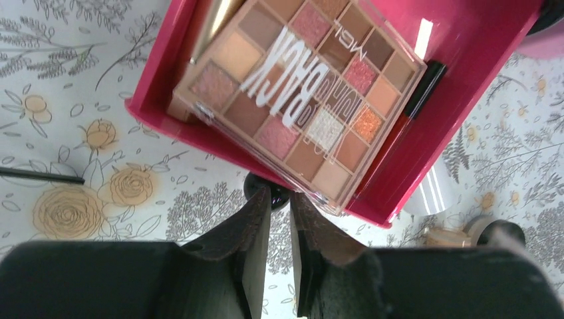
If I'm looking through this camera, how far away is pixel column 82, row 112? Roughly is fine. Tell me briefly.
Depth: 18cm.
How far away from the viewer does pixel column 161, row 86 sit? Roughly is fine. Tell me briefly.
It's roughly 14cm from the lens.
What distance separates pixel column 517, row 121 from the camera? Roughly is fine. Tell me briefly.
Depth: 32cm.
